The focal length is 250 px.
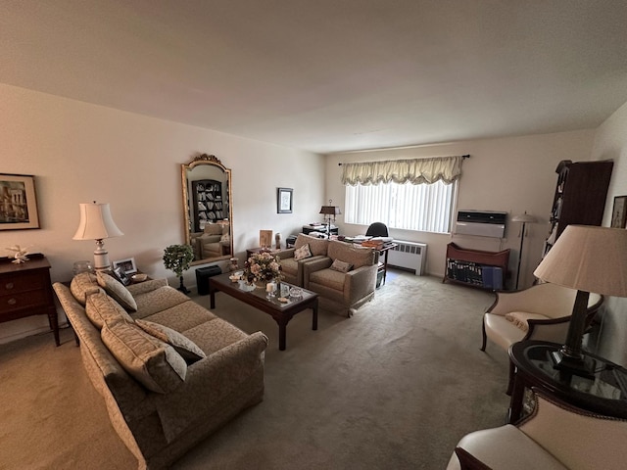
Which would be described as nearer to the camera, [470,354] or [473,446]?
[473,446]

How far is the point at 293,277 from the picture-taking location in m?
3.86

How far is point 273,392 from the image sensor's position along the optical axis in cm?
203

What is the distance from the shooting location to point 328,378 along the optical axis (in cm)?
220

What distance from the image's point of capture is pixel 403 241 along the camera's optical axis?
17.7 ft

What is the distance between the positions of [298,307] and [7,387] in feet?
8.09

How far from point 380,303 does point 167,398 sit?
120 inches

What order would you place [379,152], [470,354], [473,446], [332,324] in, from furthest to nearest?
[379,152], [332,324], [470,354], [473,446]

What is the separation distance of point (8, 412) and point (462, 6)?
3.92 metres

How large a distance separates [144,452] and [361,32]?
267 cm

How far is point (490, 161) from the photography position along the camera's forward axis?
427cm

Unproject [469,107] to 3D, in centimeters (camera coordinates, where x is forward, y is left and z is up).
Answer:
(275, -172, 141)

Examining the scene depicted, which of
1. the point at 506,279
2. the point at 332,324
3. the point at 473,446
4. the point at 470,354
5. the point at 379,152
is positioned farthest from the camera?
the point at 379,152

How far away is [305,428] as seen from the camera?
172 centimetres

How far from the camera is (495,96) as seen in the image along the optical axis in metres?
2.43

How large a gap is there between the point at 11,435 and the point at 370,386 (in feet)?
8.30

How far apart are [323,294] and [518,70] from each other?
3.01m

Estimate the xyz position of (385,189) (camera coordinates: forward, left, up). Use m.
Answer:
(5.63, -1.63, 1.03)

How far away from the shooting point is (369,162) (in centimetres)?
562

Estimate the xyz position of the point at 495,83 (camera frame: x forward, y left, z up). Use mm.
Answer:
(2156, -1572, 1309)

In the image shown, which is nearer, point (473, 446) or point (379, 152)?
point (473, 446)

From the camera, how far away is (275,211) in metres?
5.26

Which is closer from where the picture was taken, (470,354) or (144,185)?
(470,354)
